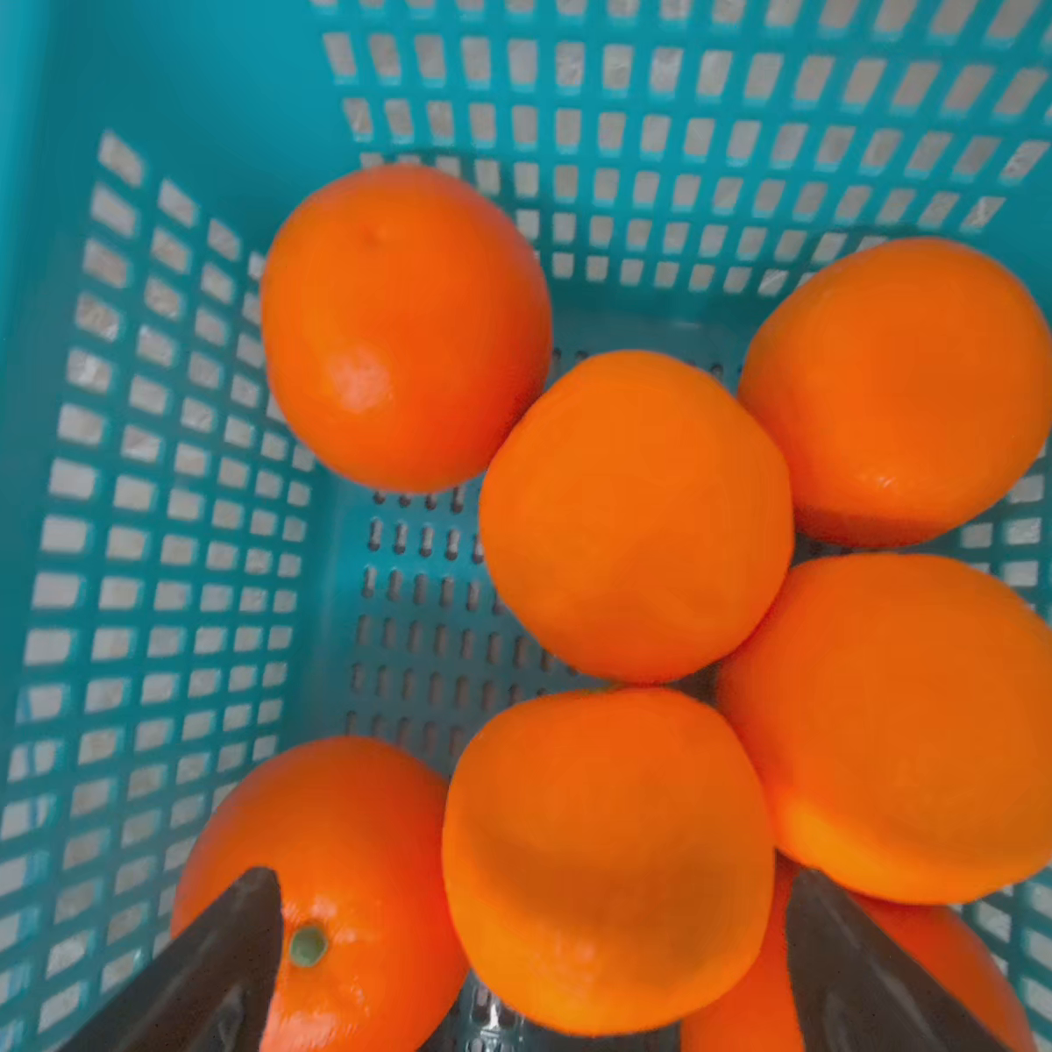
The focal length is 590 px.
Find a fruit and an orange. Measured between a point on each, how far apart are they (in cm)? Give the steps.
Fruit: pixel (633, 506), depth: about 13.4 cm
Orange: pixel (901, 363), depth: about 13.6 cm
Difference across the image: about 7.0 cm
Depth difference = 13.6 - 13.4 = 0.2 cm
Straight-line distance = sqrt(difference across the image^2 + depth difference^2) = sqrt(7.0^2 + 0.2^2) = 7.0 cm
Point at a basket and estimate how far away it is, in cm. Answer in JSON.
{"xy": [159, 604], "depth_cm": 15.9}
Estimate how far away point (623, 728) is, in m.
0.133
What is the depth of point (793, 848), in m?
0.138
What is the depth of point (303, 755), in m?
0.159
